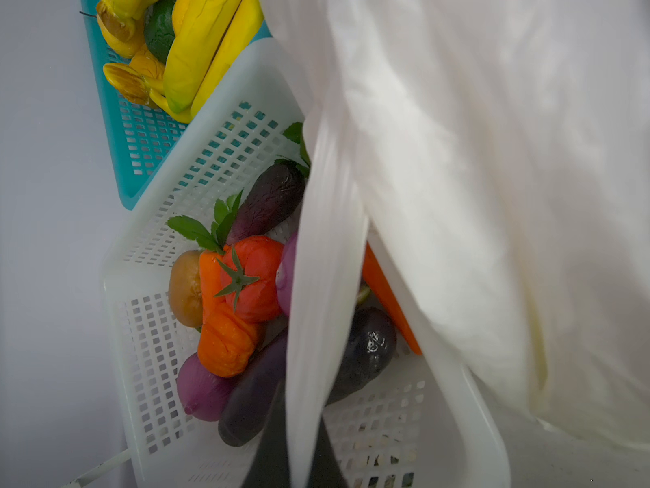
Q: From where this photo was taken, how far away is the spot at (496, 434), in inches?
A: 4.3
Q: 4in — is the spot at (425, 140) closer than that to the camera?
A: yes
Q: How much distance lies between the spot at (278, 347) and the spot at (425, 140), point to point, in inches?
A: 8.4
